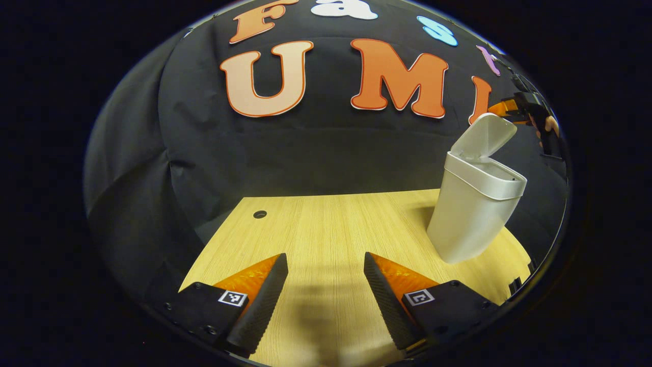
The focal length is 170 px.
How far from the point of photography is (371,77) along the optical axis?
37.9cm

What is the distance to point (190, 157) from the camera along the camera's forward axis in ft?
1.496

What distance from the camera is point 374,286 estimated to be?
109 mm

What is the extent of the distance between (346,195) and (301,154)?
0.256m

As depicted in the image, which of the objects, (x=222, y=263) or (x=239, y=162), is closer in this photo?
(x=222, y=263)

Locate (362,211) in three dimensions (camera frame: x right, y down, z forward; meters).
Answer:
(0.130, 0.095, 0.545)

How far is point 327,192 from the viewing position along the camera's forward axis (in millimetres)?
633

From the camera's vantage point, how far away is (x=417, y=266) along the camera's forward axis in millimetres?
315

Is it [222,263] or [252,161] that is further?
[252,161]

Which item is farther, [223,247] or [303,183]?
[303,183]

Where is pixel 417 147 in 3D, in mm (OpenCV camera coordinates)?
(345, -169, 523)

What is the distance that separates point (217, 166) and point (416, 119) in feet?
2.529

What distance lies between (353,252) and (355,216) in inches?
6.41

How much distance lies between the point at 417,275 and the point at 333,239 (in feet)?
1.164

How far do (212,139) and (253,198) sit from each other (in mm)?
322

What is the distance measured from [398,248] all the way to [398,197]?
0.292 metres

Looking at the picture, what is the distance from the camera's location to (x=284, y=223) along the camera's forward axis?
50.3 cm

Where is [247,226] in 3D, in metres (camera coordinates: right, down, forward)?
(-0.257, 0.148, 0.485)

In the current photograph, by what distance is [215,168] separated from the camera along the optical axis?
53.7 cm

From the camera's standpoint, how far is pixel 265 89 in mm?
398

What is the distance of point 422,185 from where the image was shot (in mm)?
621
